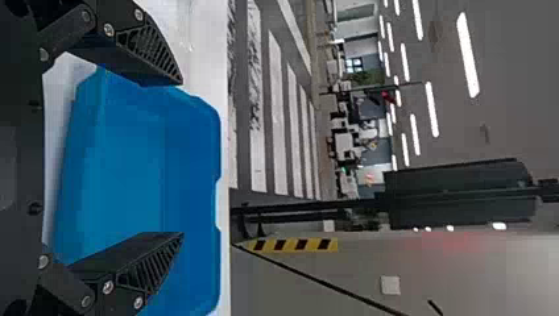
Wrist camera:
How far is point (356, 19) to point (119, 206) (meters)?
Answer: 10.03 metres.
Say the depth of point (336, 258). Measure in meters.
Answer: 2.33 metres.
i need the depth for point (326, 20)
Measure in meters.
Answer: 8.35 metres.
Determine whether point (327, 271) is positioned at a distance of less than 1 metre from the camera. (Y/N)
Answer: N.
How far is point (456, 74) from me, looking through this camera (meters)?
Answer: 4.88 metres.
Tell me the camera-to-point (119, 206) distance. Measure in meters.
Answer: 0.37 metres.
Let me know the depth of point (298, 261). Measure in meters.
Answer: 2.41 metres.
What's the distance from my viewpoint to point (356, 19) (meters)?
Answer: 9.01 metres.
